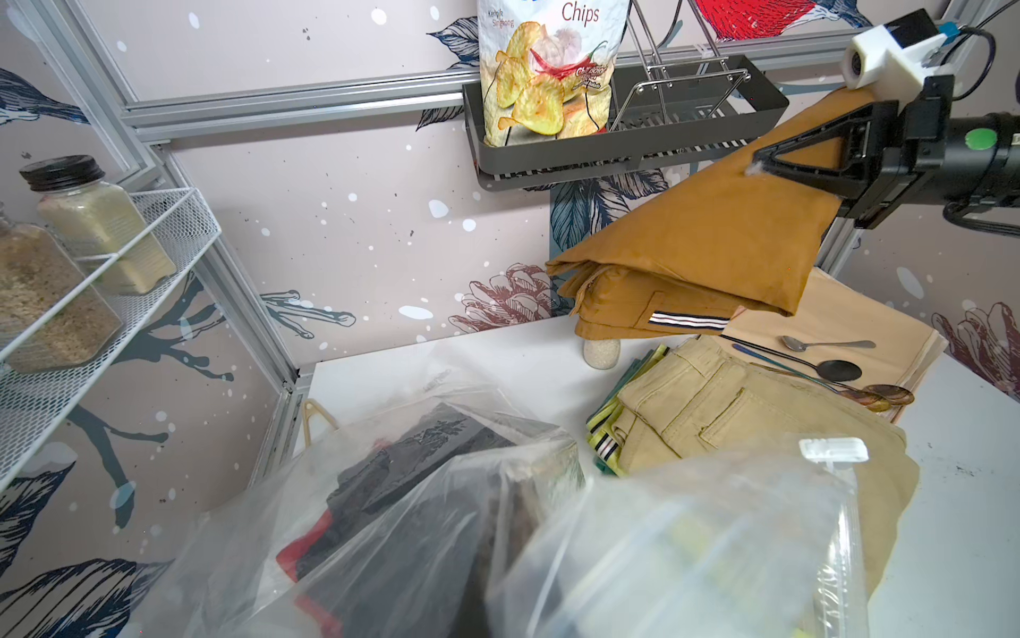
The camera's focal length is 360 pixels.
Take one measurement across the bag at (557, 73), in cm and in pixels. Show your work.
Real span ~ 15.1 cm
Opposite edges: (480, 73), (612, 73)
Span in the image = 612 - 480 = 132 px
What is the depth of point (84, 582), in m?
0.33
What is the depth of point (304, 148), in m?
0.52
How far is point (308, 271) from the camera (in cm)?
62.5
